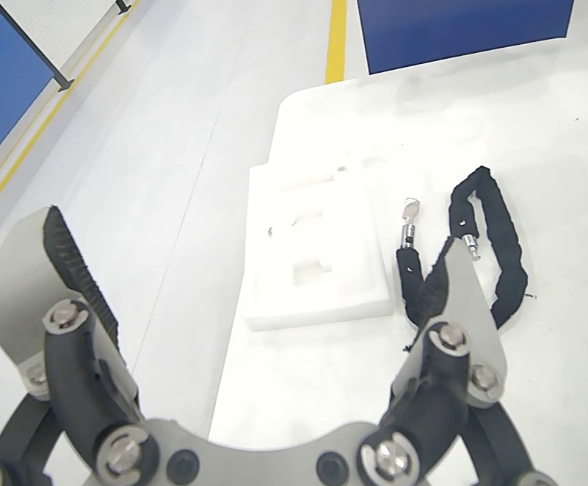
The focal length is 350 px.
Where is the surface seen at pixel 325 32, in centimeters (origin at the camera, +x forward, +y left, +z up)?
(210.2, -20.0, 130.0)

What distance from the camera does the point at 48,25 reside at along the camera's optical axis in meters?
2.89

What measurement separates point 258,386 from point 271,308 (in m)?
0.10

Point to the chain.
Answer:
(502, 246)

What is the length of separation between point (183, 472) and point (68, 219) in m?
2.26

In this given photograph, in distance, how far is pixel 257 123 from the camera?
5.993 feet

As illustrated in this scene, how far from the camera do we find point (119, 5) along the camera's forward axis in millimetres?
3668

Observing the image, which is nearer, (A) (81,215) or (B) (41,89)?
(A) (81,215)

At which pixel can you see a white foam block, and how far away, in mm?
(315,246), 532 mm

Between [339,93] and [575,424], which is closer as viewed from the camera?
[575,424]

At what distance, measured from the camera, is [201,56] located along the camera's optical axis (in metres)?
2.45

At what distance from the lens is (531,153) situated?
0.55 m

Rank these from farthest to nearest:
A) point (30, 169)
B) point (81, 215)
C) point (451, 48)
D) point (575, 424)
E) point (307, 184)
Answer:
point (30, 169) → point (81, 215) → point (451, 48) → point (307, 184) → point (575, 424)

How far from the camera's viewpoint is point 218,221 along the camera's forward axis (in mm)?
1543

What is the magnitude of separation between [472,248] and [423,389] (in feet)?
1.51

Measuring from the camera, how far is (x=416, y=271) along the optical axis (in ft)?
1.59

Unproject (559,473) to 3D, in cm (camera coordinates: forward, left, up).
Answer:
(34.8, -25.3, -22.0)

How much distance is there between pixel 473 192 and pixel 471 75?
29.9 centimetres

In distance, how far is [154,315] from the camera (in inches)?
54.67
